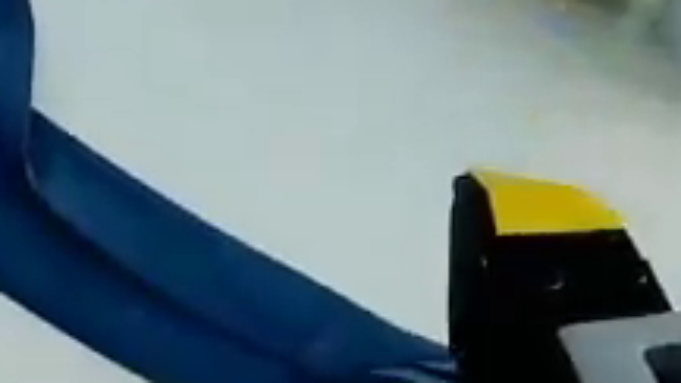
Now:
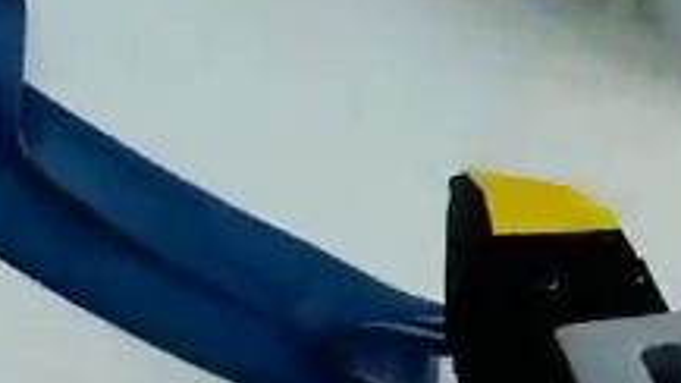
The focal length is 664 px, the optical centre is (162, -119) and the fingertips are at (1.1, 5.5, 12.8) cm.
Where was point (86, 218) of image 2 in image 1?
[93, 254]
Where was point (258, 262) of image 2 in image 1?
[271, 302]
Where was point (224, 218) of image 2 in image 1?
[237, 256]
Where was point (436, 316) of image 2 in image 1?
[443, 356]
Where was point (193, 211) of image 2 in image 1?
[205, 249]
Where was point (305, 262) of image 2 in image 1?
[319, 303]
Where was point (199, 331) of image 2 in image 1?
[207, 372]
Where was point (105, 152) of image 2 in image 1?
[114, 184]
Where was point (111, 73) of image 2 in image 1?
[121, 97]
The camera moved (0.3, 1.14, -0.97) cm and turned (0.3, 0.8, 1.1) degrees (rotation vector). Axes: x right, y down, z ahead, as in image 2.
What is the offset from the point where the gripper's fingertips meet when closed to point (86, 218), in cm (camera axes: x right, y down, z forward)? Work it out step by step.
Match in image 1: (93, 254)
Lens distortion: too large to triangulate
Depth by eye ≈ 21.6 cm
Right of the camera ≈ -2.7 cm
Down from the camera ≈ 12.1 cm
From the fingertips = (right, down, depth) - fingertips = (-2.7, 12.1, 21.6) - (1.1, 5.5, 12.8) = (-3.8, 6.6, 8.8) cm
Between the fingers? no
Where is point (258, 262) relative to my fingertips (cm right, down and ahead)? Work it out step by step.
Match in image 1: (271, 302)
Lens distortion: too large to triangulate
Depth by eye ≈ 20.0 cm
Right of the camera ≈ 3.3 cm
Down from the camera ≈ 13.1 cm
From the fingertips = (right, down, depth) - fingertips = (3.3, 13.1, 20.0) - (1.1, 5.5, 12.8) = (2.2, 7.6, 7.2) cm
Between the fingers? no
